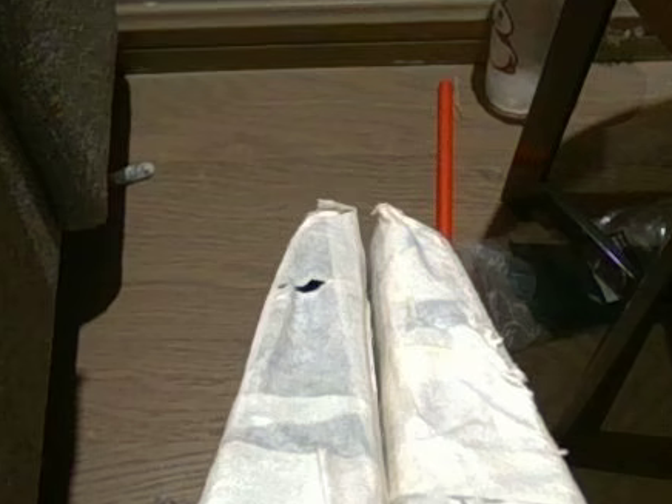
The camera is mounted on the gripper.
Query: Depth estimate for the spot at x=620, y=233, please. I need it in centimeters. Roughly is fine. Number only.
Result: 87
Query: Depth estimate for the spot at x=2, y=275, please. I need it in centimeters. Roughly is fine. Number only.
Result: 58
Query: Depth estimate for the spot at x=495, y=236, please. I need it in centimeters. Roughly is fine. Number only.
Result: 89
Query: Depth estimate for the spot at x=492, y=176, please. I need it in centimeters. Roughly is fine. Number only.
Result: 92
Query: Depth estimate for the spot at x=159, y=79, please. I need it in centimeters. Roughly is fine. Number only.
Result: 98
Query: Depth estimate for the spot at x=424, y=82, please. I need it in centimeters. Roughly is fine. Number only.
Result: 99
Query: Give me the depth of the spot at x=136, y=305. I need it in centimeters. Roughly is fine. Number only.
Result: 85
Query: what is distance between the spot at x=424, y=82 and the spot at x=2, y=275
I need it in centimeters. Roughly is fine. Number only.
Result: 53
